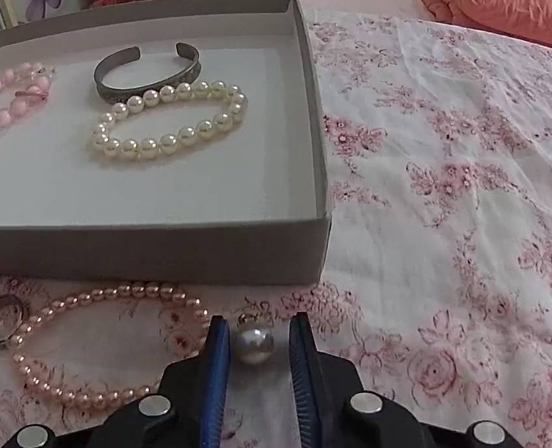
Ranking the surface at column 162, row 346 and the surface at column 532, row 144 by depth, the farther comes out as the surface at column 532, row 144.
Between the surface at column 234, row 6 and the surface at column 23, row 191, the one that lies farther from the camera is the surface at column 234, row 6.
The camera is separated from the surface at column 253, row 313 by 13 centimetres.
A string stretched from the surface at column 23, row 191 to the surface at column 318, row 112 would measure 14 centimetres.
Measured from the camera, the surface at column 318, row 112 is 15 centimetres away.
